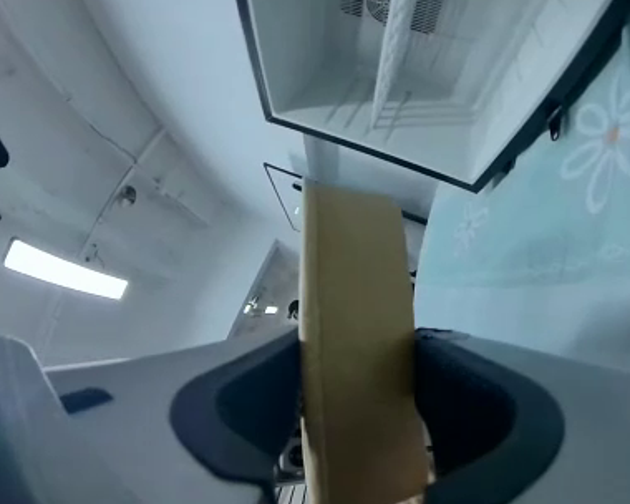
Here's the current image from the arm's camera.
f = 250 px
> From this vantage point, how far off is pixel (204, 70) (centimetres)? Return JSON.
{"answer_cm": 115.3}
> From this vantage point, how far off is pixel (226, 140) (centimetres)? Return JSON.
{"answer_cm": 176.0}
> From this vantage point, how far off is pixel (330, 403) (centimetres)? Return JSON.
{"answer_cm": 9.7}
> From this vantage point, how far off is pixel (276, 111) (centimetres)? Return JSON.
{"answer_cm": 44.5}
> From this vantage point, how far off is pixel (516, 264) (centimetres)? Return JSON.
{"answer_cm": 26.2}
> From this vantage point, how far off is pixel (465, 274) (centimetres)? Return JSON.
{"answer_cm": 42.1}
